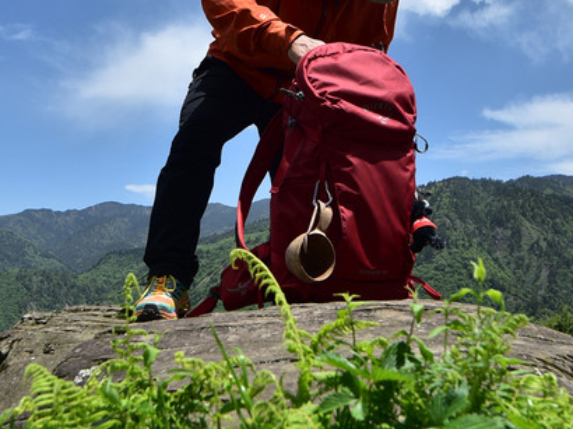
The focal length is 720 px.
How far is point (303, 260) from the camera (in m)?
1.705
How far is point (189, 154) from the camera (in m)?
1.970
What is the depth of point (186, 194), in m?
1.954
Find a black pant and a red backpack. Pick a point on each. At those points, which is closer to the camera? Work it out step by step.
Black pant: pixel (197, 162), depth ≈ 197.9 cm
Red backpack: pixel (336, 185), depth ≈ 174.0 cm
Compare the depths: 174.0 < 197.9
Closer: red backpack
